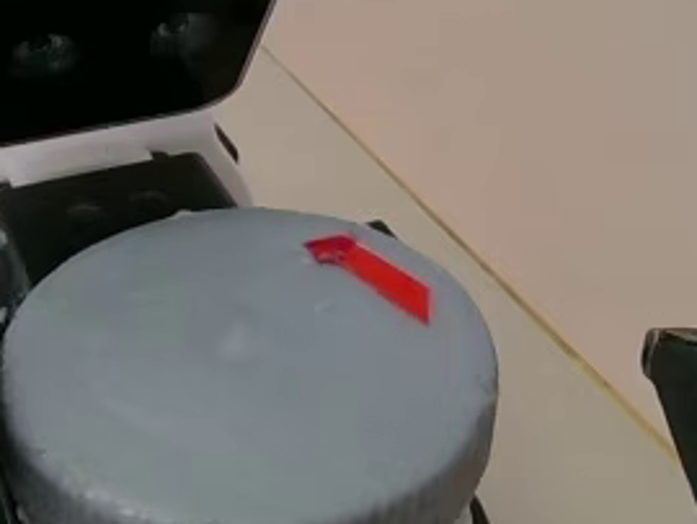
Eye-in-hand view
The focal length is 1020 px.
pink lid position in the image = Not in frame.
farther from camera (the lid seen at (251, 383) vs point (16, 285)) = point (16, 285)
direct distance point (158, 282)–point (60, 140) (millimetres) = 49
